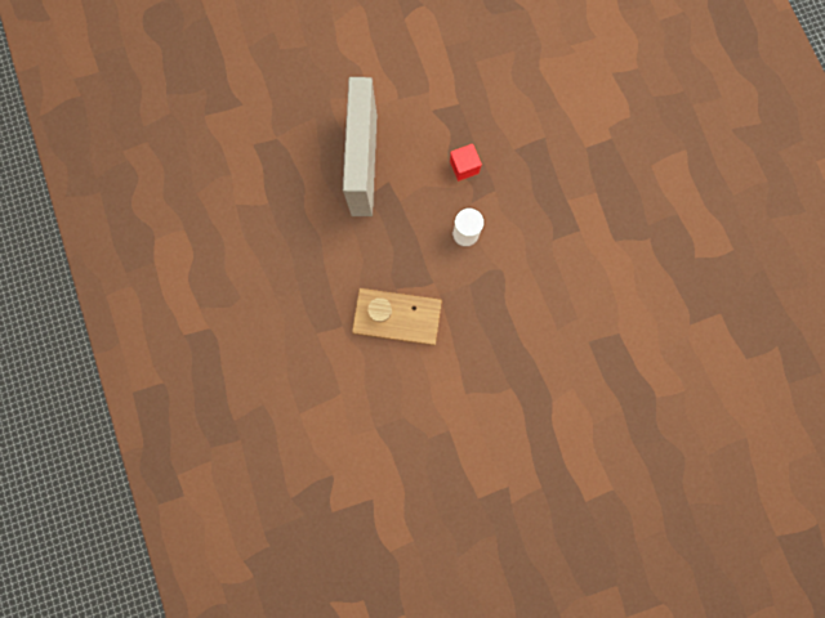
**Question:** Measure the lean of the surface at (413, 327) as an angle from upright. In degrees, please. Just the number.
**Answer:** 90

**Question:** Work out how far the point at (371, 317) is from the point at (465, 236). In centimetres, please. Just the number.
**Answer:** 11.5

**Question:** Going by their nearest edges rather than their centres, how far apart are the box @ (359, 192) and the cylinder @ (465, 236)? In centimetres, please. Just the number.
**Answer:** 8.2

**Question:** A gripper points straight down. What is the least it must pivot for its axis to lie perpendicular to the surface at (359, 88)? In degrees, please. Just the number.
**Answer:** 0

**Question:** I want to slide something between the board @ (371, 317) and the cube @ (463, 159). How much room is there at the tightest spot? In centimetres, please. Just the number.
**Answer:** 12.3

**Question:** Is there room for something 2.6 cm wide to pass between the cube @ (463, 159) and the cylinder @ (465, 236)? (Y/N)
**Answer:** Y

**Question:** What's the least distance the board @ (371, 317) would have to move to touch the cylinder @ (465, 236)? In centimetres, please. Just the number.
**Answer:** 5.9

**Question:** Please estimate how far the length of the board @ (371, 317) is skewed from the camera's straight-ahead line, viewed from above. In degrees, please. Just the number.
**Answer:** 80

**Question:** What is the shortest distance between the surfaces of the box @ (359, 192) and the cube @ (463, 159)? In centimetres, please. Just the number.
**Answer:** 7.5

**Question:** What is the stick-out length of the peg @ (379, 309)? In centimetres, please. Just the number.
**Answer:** 1.1

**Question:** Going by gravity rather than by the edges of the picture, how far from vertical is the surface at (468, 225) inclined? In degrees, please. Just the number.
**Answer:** 89

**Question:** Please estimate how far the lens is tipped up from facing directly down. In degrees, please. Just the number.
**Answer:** 9

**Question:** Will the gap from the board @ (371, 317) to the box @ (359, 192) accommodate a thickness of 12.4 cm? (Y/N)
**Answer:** N

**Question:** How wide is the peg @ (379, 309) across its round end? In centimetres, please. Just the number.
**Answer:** 2.2

